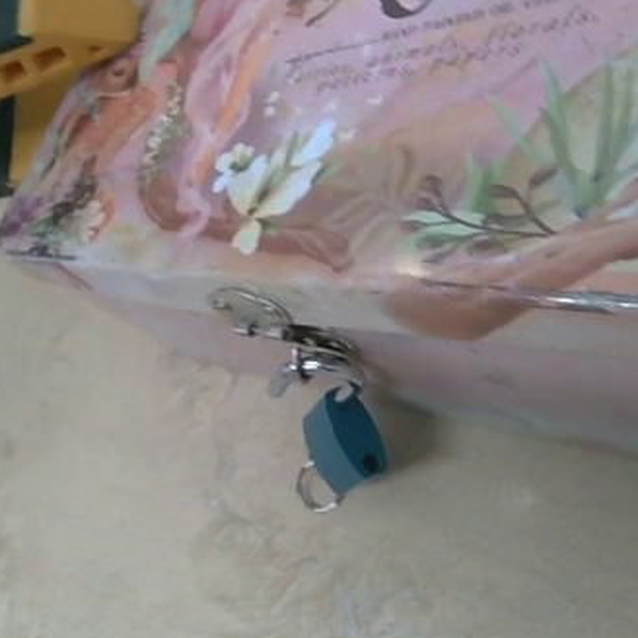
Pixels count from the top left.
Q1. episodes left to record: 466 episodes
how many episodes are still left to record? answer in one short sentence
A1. there are 466 episodes left to record.

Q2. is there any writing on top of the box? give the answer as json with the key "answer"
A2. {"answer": "yes"}

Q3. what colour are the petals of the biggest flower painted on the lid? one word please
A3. white

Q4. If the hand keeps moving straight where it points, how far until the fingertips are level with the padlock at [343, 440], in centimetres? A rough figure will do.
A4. around 9 centimeters

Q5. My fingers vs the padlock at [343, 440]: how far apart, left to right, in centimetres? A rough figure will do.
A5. right by 2 centimeters

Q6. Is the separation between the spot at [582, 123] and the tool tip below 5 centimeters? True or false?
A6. false

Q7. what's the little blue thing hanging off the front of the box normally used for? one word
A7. locking

